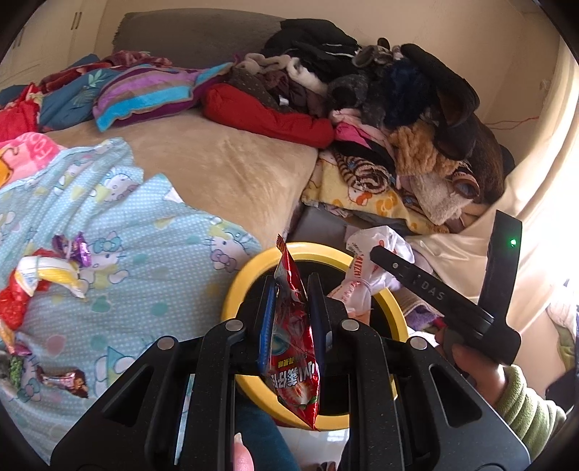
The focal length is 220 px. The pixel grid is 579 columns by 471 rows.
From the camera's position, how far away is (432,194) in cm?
69.5

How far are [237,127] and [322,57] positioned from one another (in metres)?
0.465

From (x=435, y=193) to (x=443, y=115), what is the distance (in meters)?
0.289

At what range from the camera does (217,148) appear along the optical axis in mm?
558

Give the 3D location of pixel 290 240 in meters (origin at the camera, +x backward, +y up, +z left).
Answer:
(-0.943, -0.038, -0.006)

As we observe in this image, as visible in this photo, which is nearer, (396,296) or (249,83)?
(396,296)

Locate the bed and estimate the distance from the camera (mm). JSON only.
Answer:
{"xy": [224, 167], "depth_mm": 494}

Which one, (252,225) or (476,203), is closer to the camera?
(252,225)

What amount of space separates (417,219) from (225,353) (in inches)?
35.66

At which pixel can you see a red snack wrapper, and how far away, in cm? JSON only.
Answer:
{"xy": [295, 347], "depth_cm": 10.2}

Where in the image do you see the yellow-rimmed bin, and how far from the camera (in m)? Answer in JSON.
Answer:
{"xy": [235, 290], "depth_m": 0.242}

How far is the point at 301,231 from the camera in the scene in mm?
890

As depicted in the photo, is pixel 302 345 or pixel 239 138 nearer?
pixel 302 345

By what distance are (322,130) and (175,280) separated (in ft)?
2.429

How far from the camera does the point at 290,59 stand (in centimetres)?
71.0

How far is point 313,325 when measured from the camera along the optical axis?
0.086 m

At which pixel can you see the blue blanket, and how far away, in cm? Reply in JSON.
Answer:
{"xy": [152, 232], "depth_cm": 27.9}

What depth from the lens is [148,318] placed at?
0.664 feet

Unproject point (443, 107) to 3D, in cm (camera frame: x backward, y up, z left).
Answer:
(-52.2, 41.2, -51.4)

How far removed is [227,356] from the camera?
0.201 feet

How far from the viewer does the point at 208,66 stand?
3.565ft
